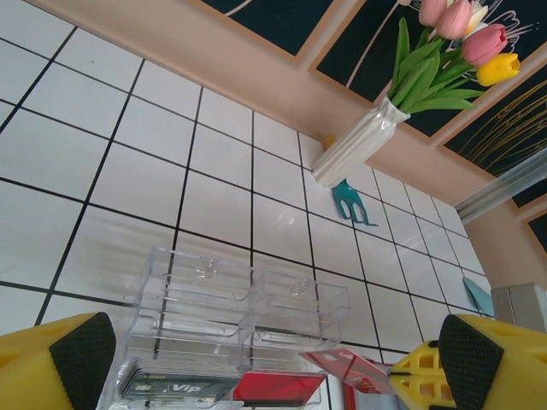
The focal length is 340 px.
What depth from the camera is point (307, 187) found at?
0.578 meters

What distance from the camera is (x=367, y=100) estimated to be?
64.9cm

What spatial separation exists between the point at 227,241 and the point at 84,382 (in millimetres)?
344

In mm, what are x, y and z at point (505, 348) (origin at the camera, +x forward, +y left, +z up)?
(70, -49, -30)

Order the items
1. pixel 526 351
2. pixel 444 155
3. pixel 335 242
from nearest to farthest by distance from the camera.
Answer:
pixel 526 351 < pixel 335 242 < pixel 444 155

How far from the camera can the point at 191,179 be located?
0.451 m

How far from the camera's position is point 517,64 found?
40.0 cm

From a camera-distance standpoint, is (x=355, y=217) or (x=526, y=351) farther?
(x=355, y=217)

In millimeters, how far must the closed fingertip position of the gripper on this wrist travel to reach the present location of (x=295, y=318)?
338

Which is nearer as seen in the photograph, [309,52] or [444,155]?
[309,52]

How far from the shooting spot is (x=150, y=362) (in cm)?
25.3

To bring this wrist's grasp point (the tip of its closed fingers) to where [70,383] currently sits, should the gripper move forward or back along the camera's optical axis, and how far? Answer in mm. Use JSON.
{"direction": "back", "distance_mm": 17}

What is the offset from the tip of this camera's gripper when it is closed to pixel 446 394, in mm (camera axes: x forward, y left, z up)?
(127, -114, -89)

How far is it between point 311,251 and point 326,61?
333 mm

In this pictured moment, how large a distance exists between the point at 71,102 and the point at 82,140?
6.3 centimetres

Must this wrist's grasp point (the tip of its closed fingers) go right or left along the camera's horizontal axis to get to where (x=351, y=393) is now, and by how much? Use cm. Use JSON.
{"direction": "right", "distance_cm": 9.0}

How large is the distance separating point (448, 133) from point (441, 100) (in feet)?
0.958

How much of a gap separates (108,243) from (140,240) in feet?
0.109

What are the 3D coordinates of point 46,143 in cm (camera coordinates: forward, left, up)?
(36.8, 24.8, 6.9)

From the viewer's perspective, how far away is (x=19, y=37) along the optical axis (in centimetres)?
43.0

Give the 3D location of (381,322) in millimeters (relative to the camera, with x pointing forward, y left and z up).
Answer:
(490, -160, -168)

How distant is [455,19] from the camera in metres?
0.389

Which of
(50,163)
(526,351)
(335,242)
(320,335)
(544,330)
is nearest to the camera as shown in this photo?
(526,351)

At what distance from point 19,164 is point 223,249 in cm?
23.2

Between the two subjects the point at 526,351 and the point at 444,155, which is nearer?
the point at 526,351

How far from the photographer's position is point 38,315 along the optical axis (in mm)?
278

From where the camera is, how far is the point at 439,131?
27.95 inches
